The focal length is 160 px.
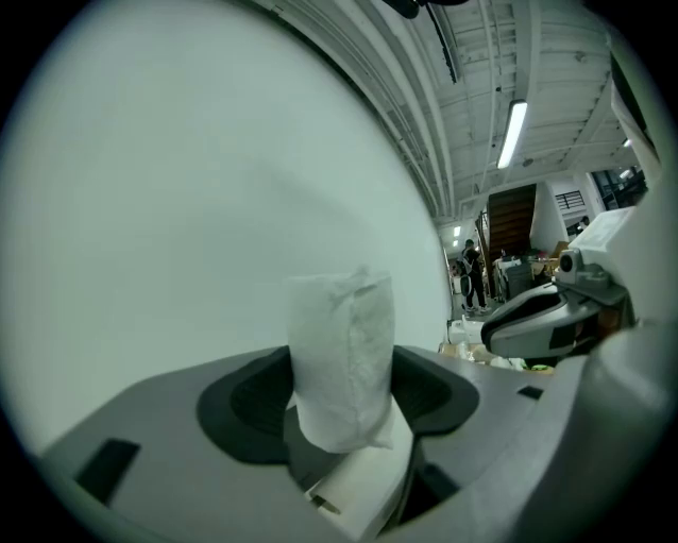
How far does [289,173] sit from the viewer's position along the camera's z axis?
232 mm

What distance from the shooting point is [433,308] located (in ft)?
3.62

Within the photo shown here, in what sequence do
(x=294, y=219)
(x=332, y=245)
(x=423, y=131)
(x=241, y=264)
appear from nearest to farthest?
1. (x=241, y=264)
2. (x=294, y=219)
3. (x=332, y=245)
4. (x=423, y=131)

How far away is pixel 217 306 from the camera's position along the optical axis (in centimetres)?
13.0

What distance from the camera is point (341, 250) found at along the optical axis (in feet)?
1.01

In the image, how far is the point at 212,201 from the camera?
5.41 inches

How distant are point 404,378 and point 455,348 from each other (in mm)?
1329

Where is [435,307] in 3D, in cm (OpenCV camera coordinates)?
(79.4, 30.0, 119.3)

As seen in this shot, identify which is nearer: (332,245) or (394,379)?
(394,379)

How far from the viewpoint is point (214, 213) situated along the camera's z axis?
139 mm

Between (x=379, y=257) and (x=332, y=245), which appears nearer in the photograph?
(x=332, y=245)

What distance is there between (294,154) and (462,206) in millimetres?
3980

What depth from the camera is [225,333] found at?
131 mm

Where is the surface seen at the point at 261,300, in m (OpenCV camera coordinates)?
(-0.086, 0.032, 0.169)

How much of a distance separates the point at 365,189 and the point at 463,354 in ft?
3.75

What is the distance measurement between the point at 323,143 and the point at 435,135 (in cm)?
164.4

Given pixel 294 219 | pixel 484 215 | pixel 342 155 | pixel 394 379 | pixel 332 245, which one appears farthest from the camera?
pixel 484 215

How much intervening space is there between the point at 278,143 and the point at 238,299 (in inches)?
10.12

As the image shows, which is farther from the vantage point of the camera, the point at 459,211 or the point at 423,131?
the point at 459,211

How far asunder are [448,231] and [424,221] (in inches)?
140.70

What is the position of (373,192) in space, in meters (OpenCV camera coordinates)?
(0.122, -0.280, 0.529)

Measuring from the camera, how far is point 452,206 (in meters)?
2.67

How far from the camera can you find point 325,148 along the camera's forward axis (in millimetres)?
337
